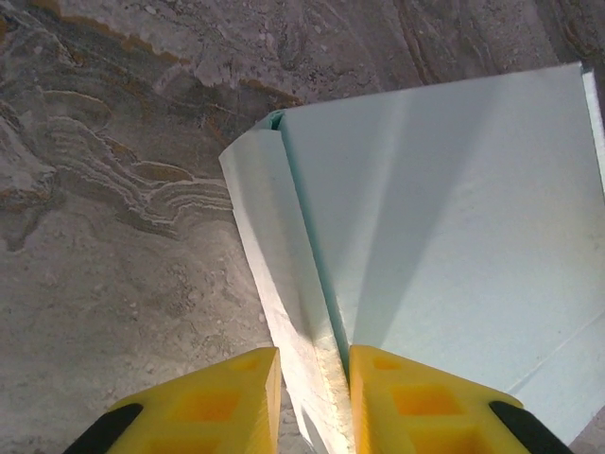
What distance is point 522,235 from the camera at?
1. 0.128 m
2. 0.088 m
1. 0.128 m
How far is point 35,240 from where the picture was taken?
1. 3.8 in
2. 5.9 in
1. 3.8 in
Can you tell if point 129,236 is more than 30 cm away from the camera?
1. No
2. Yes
1. No
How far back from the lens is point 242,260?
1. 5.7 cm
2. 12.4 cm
2. 12.4 cm
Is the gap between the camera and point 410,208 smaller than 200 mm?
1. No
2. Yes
2. Yes
